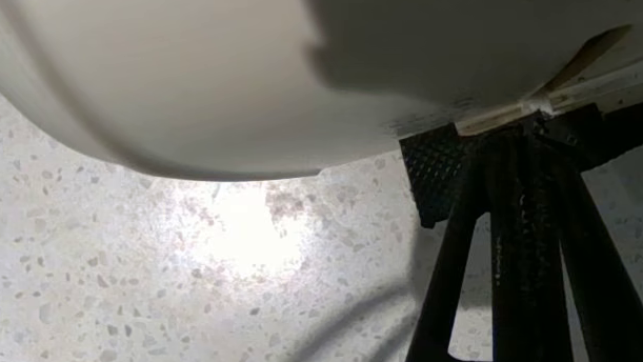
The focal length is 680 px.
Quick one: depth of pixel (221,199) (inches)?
Pixel (221,199) sits about 8.9 inches away.
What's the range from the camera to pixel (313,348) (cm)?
22.9 centimetres from the camera.
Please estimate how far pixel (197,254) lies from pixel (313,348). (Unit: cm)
Close to 4.9 centimetres.
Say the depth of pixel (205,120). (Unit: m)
Close to 0.069 metres.
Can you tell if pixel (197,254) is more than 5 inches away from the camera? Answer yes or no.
Yes.
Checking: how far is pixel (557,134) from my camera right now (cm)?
Approximately 10.4 centimetres.
